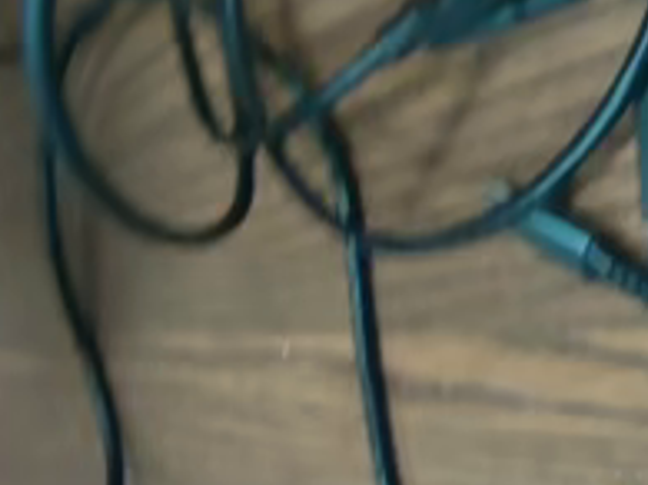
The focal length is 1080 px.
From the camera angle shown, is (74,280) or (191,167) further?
(74,280)

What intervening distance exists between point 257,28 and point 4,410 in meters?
0.198

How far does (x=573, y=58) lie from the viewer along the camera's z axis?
0.207m

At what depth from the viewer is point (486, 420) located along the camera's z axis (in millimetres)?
240

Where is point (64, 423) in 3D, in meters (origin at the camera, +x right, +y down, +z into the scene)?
(-0.081, 0.059, 0.381)

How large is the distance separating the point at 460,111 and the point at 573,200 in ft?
0.111

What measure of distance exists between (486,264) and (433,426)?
0.045m

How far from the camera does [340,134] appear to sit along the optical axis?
26.0cm

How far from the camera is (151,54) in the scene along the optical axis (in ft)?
1.021

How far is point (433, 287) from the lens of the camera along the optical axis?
24.6 centimetres

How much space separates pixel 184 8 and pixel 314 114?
56 mm

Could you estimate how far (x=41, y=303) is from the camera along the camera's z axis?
37.8 centimetres

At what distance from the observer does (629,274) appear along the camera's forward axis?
0.202 m

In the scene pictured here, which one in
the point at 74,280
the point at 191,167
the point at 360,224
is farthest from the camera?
the point at 74,280

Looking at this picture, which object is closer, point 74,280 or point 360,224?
point 360,224

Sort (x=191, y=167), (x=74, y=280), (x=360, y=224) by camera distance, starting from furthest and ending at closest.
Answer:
(x=74, y=280) > (x=191, y=167) > (x=360, y=224)

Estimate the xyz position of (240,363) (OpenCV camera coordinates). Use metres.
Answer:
(-0.020, 0.033, 0.305)

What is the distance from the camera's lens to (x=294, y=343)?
286 millimetres

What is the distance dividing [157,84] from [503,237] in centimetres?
12.4

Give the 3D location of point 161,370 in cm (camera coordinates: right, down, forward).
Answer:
(-4.5, 3.7, 33.4)

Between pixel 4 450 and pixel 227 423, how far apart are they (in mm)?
133

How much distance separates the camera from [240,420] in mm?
309

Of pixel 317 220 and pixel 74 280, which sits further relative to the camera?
pixel 74 280
